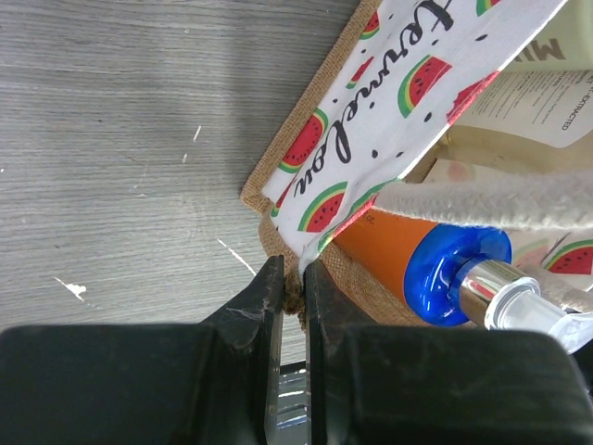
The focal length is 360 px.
Operator: gap between jaw tips and the blue-capped bottle at column 449, row 271?
Robot: approximately 66 mm
Operator: What is the separation between the fingertips and the canvas bag at column 343, row 158?
Robot: approximately 50 mm
